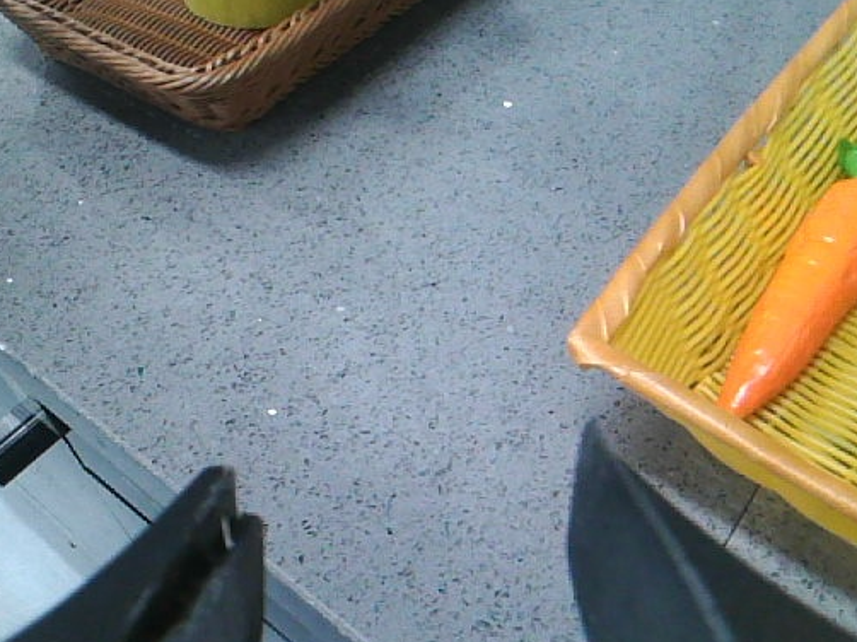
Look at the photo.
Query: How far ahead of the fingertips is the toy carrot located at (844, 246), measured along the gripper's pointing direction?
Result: 9.4 inches
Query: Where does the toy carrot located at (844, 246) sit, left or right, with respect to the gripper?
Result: Right
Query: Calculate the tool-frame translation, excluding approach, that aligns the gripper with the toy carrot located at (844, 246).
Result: Right 7.2 inches; down 1.4 inches
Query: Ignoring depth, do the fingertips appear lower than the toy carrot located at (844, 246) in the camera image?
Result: Yes
